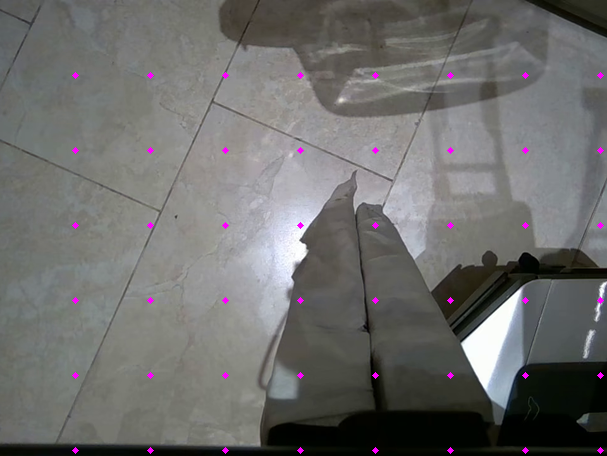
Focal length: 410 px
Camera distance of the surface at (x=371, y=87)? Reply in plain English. It's about 71.1 cm away.
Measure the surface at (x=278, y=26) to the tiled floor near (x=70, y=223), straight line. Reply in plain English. Around 48.9 cm, point to point.
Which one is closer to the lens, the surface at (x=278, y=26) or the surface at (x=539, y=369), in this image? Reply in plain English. Looks like the surface at (x=539, y=369).
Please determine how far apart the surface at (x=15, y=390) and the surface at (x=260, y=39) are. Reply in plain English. They're about 72.8 cm apart.
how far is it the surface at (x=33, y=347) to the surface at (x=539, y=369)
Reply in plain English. Best guess: 76.1 cm.
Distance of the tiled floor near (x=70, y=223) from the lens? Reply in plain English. About 71.1 cm.
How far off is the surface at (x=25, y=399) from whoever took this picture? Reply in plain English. Approximately 70.2 cm.
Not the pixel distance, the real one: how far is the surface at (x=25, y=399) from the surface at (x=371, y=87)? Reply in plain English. About 78.8 cm apart.
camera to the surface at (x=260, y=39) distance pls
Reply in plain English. Its depth is about 72.0 cm.
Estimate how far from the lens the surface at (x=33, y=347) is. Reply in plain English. Depth: 70.5 cm.
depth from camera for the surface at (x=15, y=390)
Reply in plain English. Looks like 70.4 cm.
